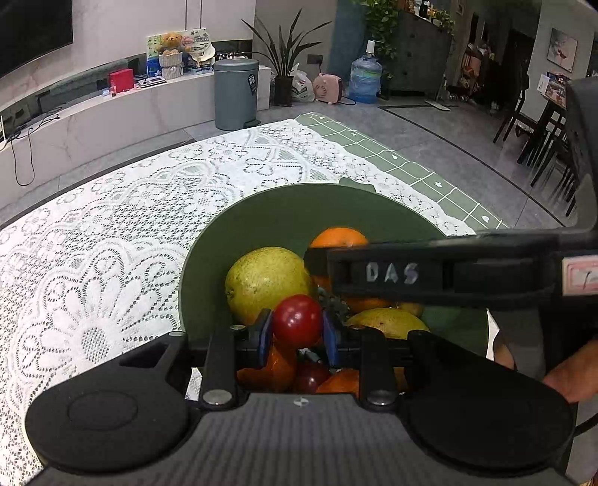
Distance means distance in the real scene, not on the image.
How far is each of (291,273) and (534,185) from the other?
2.47 m

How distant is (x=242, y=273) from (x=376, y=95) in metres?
2.75

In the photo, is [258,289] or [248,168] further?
[248,168]

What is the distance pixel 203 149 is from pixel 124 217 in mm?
189

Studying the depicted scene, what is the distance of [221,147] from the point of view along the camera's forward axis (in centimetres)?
43.8

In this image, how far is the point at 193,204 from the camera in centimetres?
32.5

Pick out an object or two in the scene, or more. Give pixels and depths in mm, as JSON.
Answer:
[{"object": "dark green bowl", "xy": [284, 217], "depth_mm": 230}, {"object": "small red fruit", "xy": [298, 318], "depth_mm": 143}, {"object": "yellow-green pear", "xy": [265, 280], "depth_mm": 182}, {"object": "orange", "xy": [338, 237], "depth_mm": 174}]

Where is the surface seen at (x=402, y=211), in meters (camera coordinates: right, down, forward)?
(0.086, -0.032, 0.223)

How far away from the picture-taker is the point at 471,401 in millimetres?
51

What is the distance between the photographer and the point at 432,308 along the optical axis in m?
0.21

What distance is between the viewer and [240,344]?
101mm

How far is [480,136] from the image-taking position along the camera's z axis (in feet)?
7.12

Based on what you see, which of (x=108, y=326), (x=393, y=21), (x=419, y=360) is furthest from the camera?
(x=393, y=21)

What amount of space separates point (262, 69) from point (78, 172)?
1.25 metres

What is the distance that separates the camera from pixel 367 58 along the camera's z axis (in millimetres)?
1932

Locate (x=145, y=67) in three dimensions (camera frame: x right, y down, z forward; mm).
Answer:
(-954, -1127, 1256)

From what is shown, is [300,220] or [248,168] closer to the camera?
[300,220]

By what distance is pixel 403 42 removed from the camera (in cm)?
200.1
